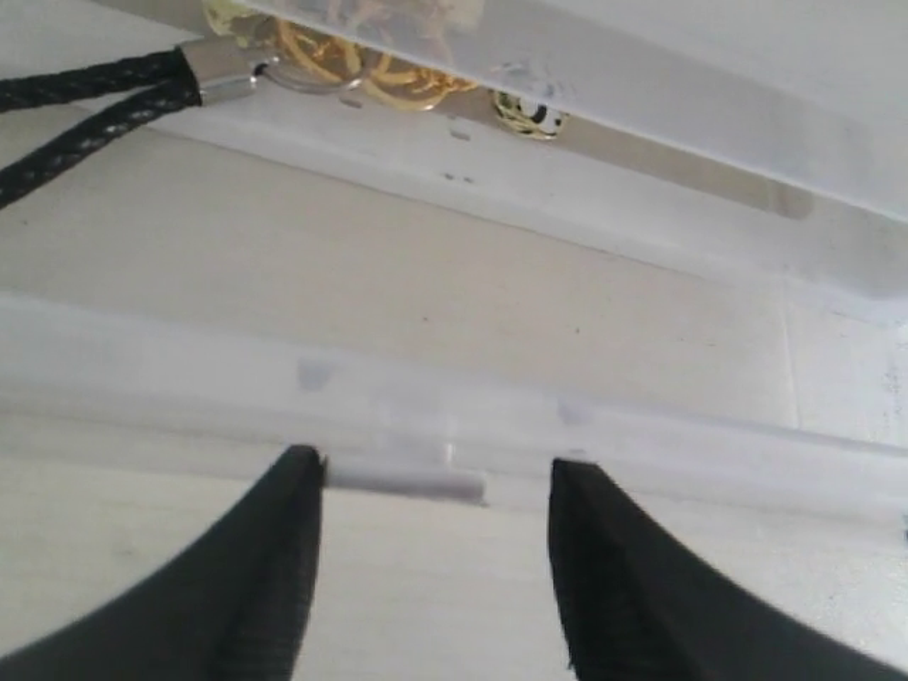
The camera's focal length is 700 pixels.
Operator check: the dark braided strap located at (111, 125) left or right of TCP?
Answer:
left
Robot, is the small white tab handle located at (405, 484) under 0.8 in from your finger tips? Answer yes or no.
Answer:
no
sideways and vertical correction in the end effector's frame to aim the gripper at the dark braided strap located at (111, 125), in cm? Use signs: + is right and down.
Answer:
-7.4, -5.6
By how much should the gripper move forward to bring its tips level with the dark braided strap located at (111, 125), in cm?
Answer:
6.0
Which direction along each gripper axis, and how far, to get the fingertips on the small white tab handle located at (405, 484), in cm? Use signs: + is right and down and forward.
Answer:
-1.0, 2.1, 3.4
